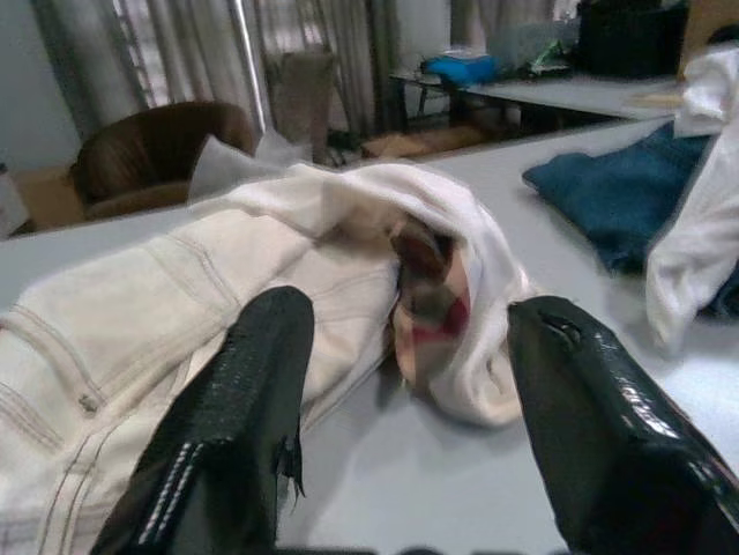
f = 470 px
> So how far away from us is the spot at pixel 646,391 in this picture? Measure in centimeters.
Looks like 6.5 cm.
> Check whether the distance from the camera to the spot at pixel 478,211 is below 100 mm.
No
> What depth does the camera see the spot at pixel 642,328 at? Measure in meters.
Looks like 0.367 m.
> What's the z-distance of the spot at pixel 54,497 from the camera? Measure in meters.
Around 0.186 m.
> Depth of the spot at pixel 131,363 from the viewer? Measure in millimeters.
The camera is 252 mm from the spot at pixel 131,363.
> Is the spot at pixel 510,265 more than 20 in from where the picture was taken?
No
